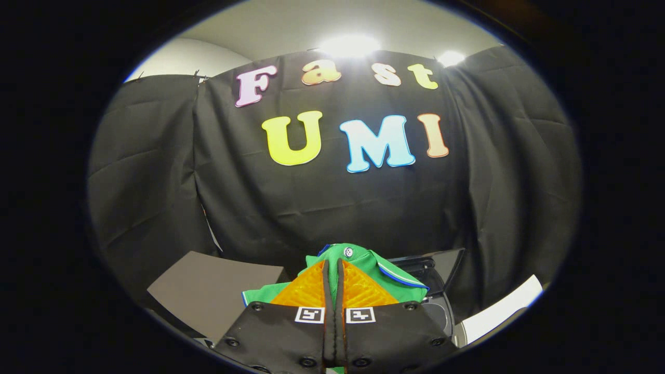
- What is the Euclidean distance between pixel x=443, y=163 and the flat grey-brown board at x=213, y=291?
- 120.0 cm
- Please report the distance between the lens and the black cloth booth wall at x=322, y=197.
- 90.0 cm
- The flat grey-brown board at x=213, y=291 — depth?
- 23.3 cm
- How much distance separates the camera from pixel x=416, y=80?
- 76.6 cm
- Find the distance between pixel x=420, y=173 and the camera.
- 87.3 cm
